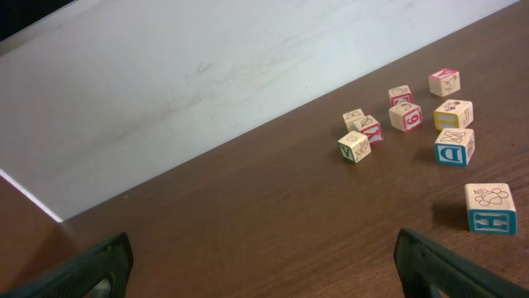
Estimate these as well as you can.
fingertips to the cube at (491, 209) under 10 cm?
No.
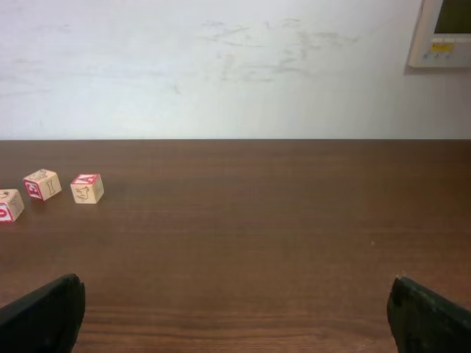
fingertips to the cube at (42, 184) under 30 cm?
No.
